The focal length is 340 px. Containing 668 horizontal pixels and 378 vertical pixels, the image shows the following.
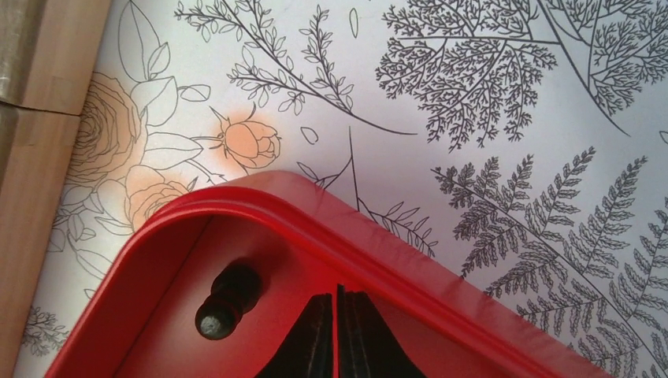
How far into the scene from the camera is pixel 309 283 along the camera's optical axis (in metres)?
0.116

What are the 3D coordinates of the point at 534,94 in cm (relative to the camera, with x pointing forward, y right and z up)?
(11.2, 6.6, 3.2)

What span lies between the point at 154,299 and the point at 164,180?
0.039 m

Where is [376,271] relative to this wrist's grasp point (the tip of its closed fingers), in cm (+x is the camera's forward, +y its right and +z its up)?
(-3.2, 0.6, 1.9)

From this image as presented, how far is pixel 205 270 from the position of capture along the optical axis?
0.115 m

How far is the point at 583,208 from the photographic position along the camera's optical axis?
0.116 meters

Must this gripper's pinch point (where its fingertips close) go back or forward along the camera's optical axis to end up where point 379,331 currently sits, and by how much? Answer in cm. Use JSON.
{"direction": "back", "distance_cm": 2.7}

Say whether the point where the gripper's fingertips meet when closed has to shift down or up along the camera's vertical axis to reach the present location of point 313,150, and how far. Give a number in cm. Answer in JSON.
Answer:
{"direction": "up", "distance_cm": 4.8}

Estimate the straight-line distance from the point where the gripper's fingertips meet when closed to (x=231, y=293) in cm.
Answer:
3.3

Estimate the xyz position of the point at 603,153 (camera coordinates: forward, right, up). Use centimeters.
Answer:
(11.4, 9.1, 1.3)

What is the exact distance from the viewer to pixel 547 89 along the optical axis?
0.111m

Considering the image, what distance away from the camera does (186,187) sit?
116 mm

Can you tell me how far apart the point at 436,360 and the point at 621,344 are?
0.224 feet

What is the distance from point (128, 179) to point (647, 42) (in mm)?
179

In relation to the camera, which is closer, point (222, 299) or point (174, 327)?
point (222, 299)

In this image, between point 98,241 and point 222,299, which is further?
point 98,241

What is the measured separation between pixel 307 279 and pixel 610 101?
11.8cm

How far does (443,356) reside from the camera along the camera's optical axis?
120 mm

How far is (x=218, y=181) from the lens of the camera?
116 millimetres

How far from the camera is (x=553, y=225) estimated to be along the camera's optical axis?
11.7 centimetres

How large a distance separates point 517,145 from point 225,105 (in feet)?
0.325

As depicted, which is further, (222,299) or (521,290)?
(521,290)

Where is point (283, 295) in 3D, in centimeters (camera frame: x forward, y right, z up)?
(11.7, -1.8, -3.6)

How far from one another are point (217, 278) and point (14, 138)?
0.068 meters

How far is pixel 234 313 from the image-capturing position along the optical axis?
9.4 cm
